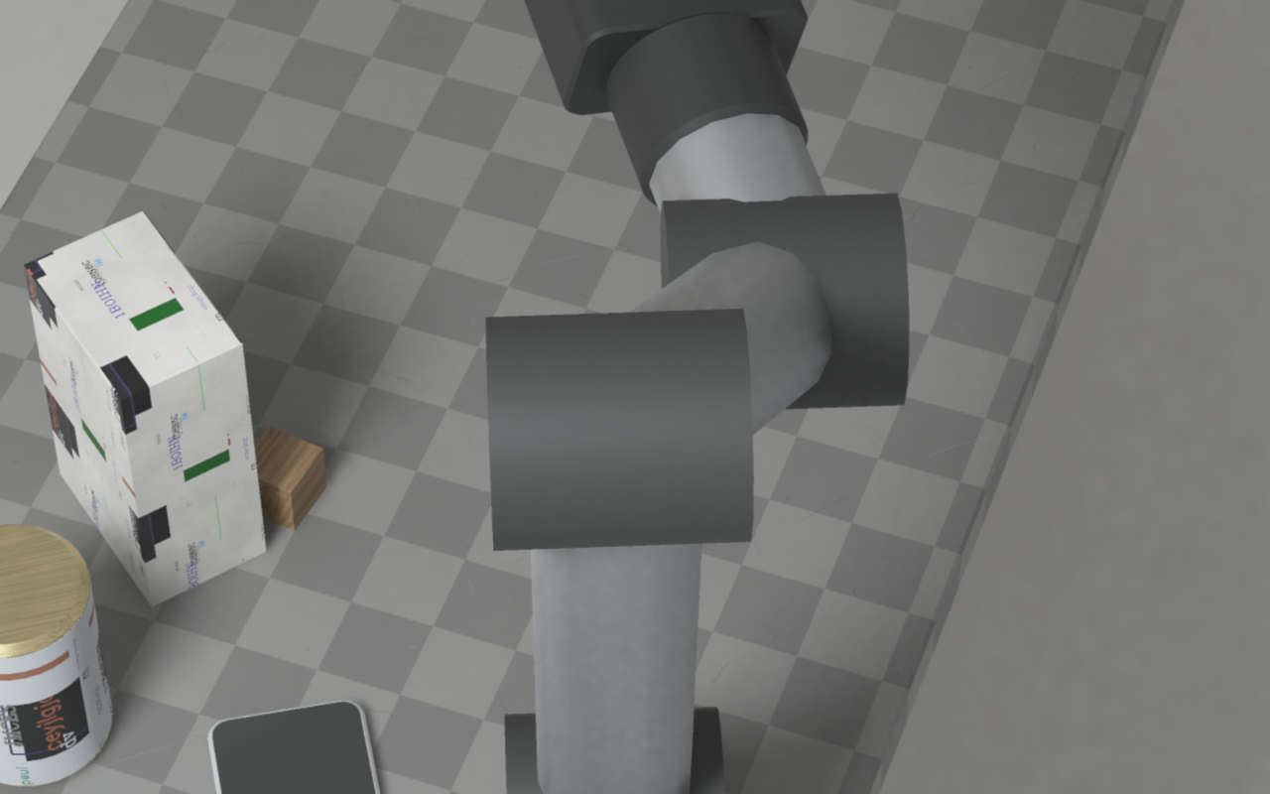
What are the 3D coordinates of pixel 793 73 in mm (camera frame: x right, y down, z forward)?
(84, -171, 2183)

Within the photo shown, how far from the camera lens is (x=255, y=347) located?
2064 mm

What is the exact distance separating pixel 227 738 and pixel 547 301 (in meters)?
0.308

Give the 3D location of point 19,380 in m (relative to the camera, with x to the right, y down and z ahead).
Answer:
(-0.306, -0.008, 2.051)

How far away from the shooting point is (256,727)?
6.264ft

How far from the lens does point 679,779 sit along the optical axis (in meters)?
1.709

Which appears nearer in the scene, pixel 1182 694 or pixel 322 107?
pixel 322 107

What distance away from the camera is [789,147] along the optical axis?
1.636 metres

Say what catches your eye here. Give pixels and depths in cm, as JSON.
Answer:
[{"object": "box", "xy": [148, 406], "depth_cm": 185.5}]

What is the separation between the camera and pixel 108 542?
1984 millimetres

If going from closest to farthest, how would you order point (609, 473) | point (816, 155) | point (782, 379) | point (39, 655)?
point (609, 473)
point (782, 379)
point (39, 655)
point (816, 155)

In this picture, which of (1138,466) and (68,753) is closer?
(68,753)

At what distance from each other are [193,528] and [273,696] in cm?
8.7

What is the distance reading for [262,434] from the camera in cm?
199.0

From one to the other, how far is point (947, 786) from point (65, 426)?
3.253ft

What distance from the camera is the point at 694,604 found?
1577 millimetres

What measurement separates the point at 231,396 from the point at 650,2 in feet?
1.082

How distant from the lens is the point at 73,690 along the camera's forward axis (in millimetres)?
1855
